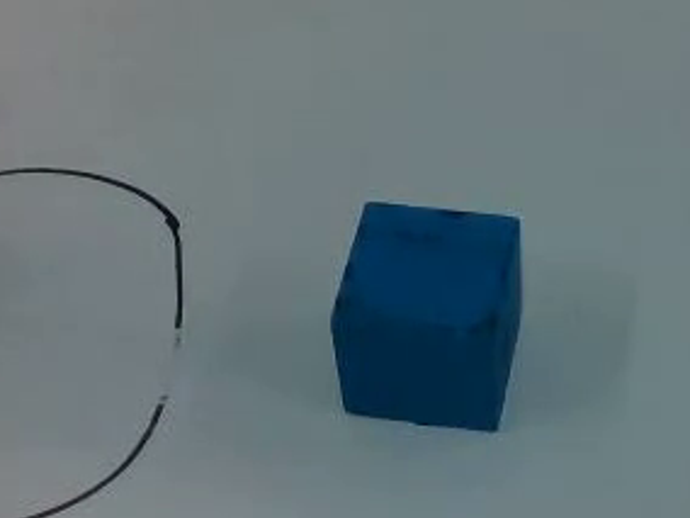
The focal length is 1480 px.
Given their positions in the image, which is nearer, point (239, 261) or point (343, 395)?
point (343, 395)

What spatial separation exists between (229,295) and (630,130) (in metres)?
0.16

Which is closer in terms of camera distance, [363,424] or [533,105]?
[363,424]

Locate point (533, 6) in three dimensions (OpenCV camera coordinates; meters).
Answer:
(0.076, -0.102, 0.603)

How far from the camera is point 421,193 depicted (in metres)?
0.54

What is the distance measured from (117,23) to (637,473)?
0.994 ft

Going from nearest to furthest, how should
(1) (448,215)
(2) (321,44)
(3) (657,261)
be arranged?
(1) (448,215)
(3) (657,261)
(2) (321,44)

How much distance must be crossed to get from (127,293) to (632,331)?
17.4 cm

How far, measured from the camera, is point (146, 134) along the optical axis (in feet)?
1.89

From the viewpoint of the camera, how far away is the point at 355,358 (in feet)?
1.46

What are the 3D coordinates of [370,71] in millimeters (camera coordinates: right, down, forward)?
(10, -73, 586)

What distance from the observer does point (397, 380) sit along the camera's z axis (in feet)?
1.47

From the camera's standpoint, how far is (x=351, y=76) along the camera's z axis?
58.5cm

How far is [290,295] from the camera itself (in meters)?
0.51

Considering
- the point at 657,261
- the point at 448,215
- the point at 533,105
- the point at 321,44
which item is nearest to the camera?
the point at 448,215

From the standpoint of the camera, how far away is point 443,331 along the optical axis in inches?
16.71

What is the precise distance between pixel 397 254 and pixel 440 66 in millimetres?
159

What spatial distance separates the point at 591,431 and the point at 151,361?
14.8cm

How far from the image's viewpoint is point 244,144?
1.854 ft

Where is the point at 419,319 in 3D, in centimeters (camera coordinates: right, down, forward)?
(2.1, 1.7, 42.5)

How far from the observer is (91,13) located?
0.63m

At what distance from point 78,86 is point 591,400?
252 mm
